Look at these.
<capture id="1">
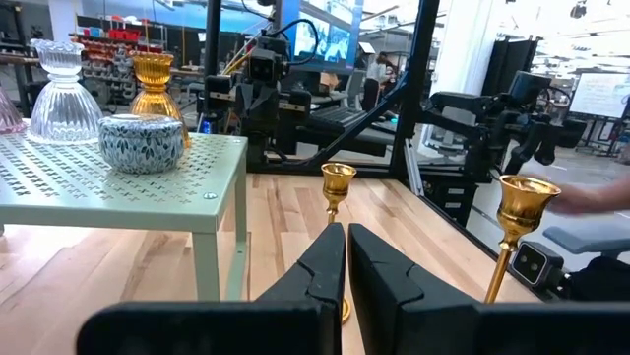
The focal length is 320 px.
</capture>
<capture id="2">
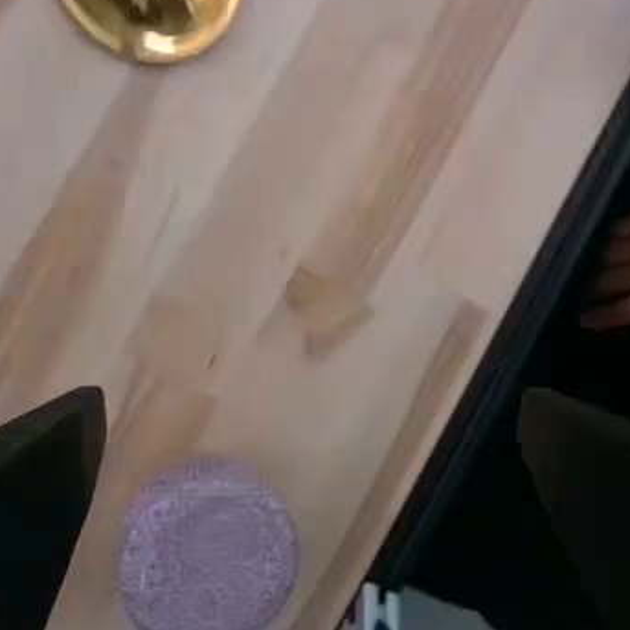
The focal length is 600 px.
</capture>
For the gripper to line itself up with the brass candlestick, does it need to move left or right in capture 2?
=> left
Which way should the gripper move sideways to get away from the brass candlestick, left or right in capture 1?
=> left
